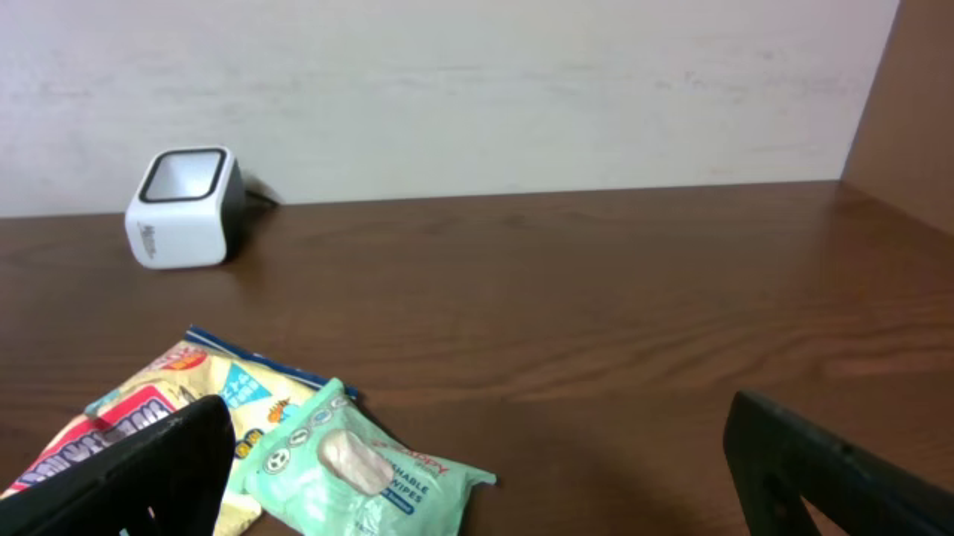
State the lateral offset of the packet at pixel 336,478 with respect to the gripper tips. left: 0.066 m
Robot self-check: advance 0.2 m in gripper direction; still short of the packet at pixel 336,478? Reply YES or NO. NO
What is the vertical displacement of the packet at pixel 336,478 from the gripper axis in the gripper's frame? down: 0.116 m
